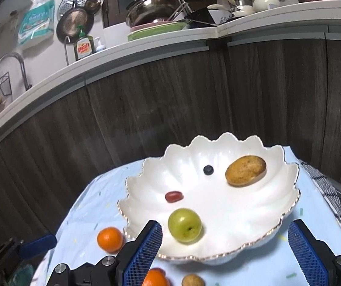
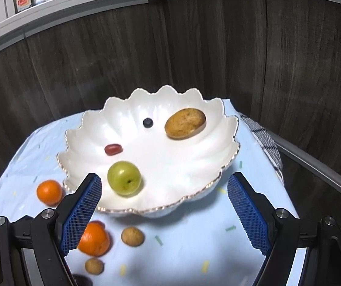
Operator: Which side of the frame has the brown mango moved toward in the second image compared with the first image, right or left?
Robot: Left
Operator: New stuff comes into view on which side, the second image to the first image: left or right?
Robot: Left
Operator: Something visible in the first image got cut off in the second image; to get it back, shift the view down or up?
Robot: Up
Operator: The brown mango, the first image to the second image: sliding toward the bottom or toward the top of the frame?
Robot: Toward the top
